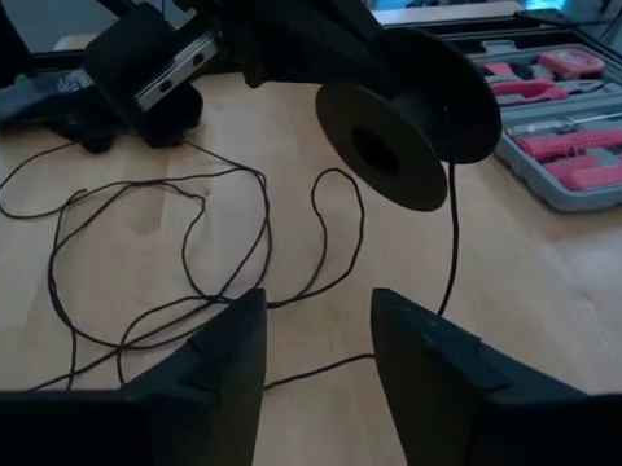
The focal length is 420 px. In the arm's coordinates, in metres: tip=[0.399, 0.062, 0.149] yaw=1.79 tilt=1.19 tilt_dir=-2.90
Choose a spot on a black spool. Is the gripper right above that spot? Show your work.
Black spool: pixel (412, 123)
Spot straight below the gripper: below the image
Error right in the image: about 0.038 m
Error up in the image: about 0.075 m
Image right, in the arm's axes = (cos(yaw), sin(yaw)) = (cos(1.79), sin(1.79)) = (-0.217, 0.976)
Image up, in the arm's axes = (-sin(yaw), cos(yaw)) = (-0.976, -0.217)
Move = error right * image right + error up * image up = 0.038 * (-0.217, 0.976) + 0.075 * (-0.976, -0.217) = (-0.081, 0.021) m
New position = tip + move = (0.399, 0.062) + (-0.081, 0.021) = (0.318, 0.083) m
Length of the move = sqrt((-0.081)^2 + 0.021^2) = 0.084 m
Lined up (within 0.02 m)? 0.084 >= 0.02, so no
